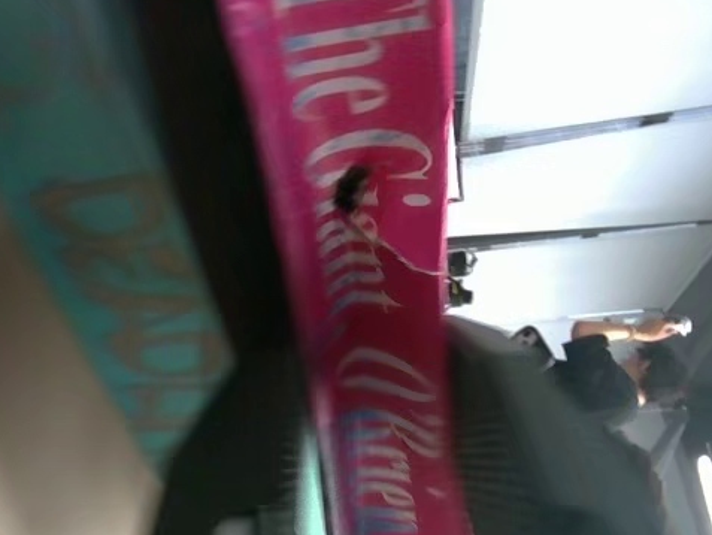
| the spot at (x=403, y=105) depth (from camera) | 0.074 metres |
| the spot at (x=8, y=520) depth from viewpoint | 0.103 metres |
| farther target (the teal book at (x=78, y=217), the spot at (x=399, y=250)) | the teal book at (x=78, y=217) |
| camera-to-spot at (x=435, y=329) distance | 0.087 metres |
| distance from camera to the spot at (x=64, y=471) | 0.119 metres |
